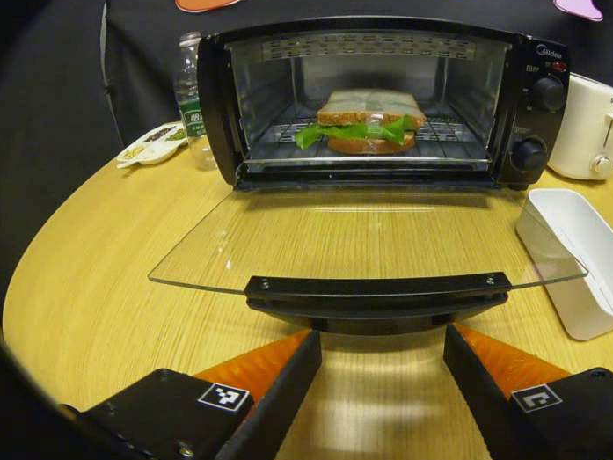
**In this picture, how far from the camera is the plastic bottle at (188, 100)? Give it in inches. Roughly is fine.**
12 in

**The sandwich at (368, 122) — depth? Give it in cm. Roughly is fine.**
24 cm

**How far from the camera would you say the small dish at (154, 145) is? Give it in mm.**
442 mm

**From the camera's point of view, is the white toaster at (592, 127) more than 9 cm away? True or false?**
true

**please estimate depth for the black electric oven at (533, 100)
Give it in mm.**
150 mm

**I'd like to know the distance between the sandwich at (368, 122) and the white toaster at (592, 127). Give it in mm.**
265 mm

